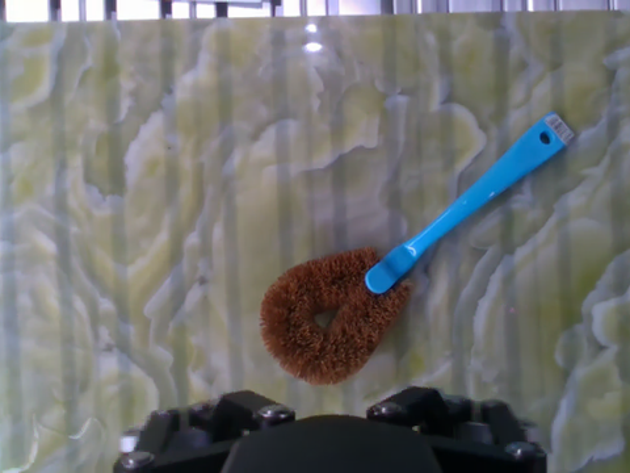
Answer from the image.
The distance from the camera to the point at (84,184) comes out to 43.6 centimetres.
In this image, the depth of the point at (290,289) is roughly 38.4 centimetres.
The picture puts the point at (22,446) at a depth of 43.9 centimetres.
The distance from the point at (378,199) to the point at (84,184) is 21.2 centimetres.
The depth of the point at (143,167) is 43.4 centimetres.
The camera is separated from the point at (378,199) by 42.7 centimetres.
